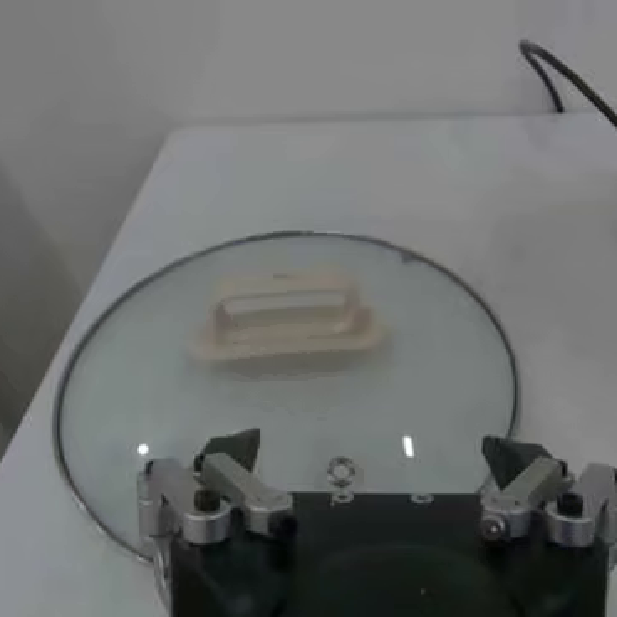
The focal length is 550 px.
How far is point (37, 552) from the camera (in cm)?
26.2
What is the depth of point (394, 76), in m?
0.596
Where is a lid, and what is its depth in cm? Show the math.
Location: (300, 334)
Edge pixels: (55, 414), (505, 340)
Span in the image = sqrt((505 - 55)^2 + (414 - 340)^2) = 456 px
Physical span ≈ 27.8 cm
Distance from the camera = focal length * physical span / span in the image = 550 * 27.8 / 456 = 33.5 cm
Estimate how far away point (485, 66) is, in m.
0.594
